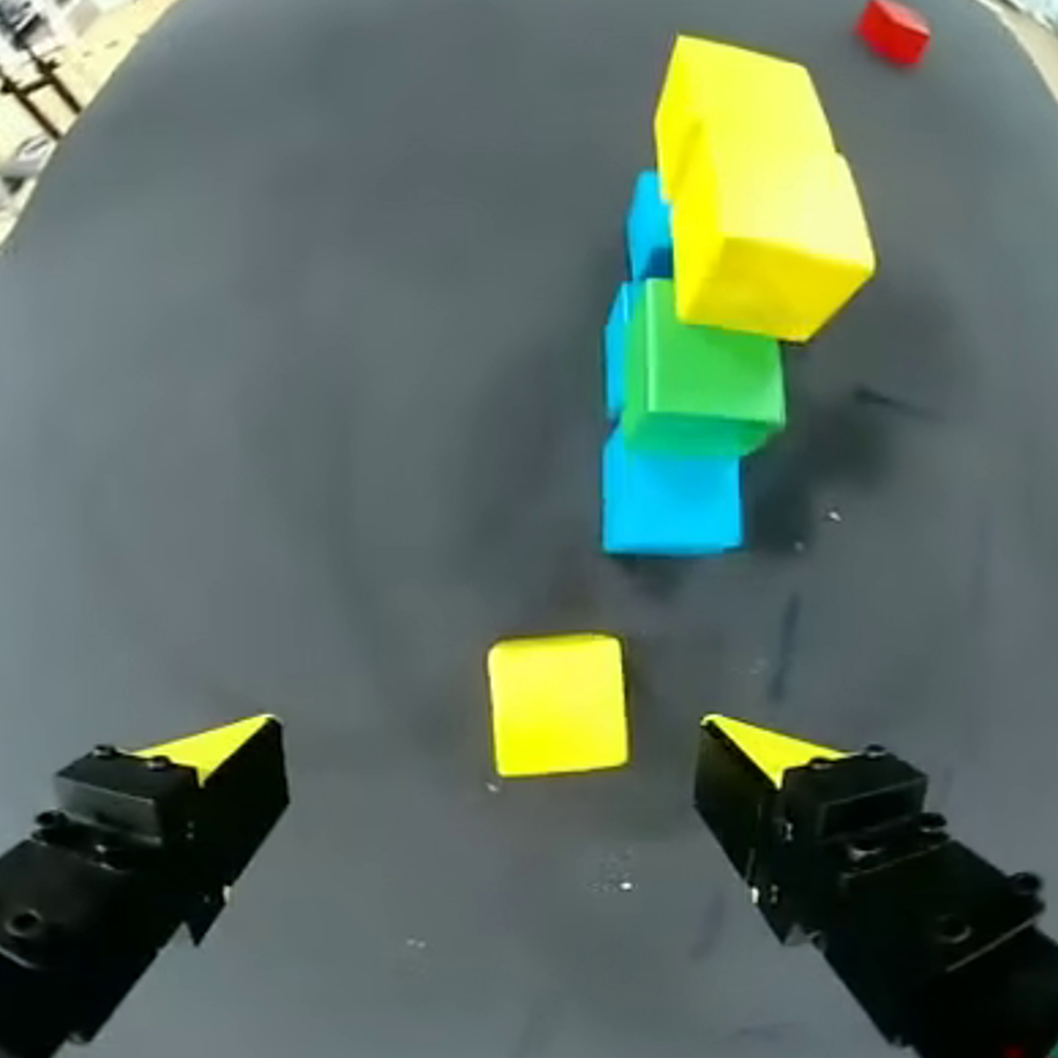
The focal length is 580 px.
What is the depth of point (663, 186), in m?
0.111
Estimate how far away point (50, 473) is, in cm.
16.9
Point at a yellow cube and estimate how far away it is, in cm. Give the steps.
Location: (557, 691)
Edges: (491, 709), (621, 699)
Size in the image = √((621 − 491)² + (709 − 699)²) = 130 px
Real size ≈ 2.9 cm
Distance = focal length × real size / size in the image = 580 × 2.9 / 130 = 12.9 cm
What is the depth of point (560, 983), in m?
0.139
